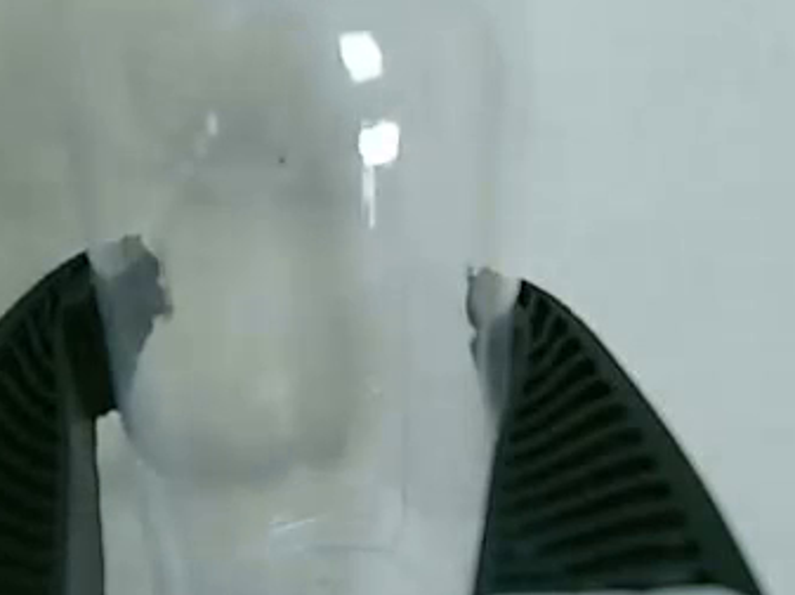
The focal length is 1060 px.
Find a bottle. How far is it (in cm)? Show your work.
Position in the image: (293, 116)
Edge pixels: (89, 218), (502, 209)
Size in pixels = √((502 − 89)² + (218 − 209)²) = 413 px
True size ≈ 5.7 cm
Distance from the camera = focal length × true size ÷ size in pixels = 1060 × 5.7 ÷ 413 = 14.6 cm
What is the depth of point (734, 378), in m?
0.166
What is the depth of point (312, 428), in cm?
15.4
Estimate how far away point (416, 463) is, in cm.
16.1
